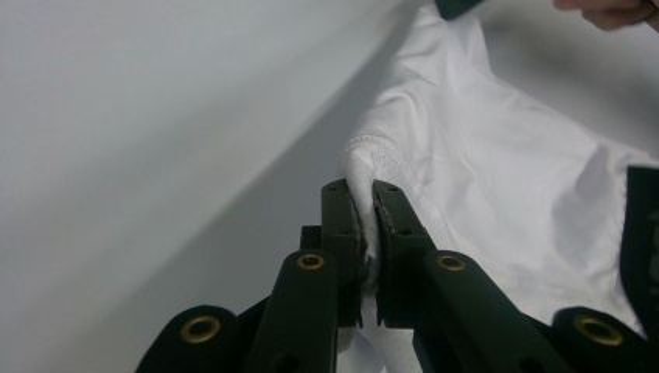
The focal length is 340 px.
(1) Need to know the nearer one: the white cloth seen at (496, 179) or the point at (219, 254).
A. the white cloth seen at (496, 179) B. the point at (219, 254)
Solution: B. the point at (219, 254)
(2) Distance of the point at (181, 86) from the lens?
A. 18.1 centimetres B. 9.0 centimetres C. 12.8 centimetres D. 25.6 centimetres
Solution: A. 18.1 centimetres
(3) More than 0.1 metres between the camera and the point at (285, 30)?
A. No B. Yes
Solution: B. Yes
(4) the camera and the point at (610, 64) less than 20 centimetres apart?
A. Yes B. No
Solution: B. No
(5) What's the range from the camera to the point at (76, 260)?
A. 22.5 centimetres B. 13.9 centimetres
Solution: B. 13.9 centimetres
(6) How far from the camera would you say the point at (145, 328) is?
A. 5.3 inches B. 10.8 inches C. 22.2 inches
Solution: A. 5.3 inches
